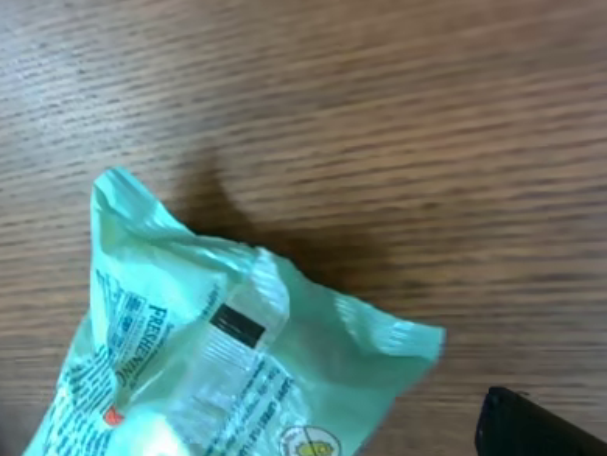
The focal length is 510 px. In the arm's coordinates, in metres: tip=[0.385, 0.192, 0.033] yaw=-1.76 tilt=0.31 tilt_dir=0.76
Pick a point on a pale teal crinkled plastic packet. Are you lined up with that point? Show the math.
Pale teal crinkled plastic packet: at (207, 382)
Going straight down, the gripper lands at: (237, 401)
Offset right in the image ≈ -0.007 m
Offset up in the image ≈ 0.003 m
Image right, in the arm's axes = (cos(yaw), sin(yaw)) = (cos(-1.76), sin(-1.76)) = (-0.188, -0.982)
Image up, in the arm's axes = (-sin(yaw), cos(yaw)) = (0.982, -0.188)
Move = offset right × image right + offset up × image up = -0.007 × (-0.188, -0.982) + 0.003 × (0.982, -0.188) = (0.004, 0.006) m
New position = tip + move = (0.385, 0.192) + (0.004, 0.006) = (0.389, 0.198) m
Distance to move = √(0.004² + 0.006²) = 0.007 m
Lined up (within 0.02 m)? 0.007 < 0.02, so yes
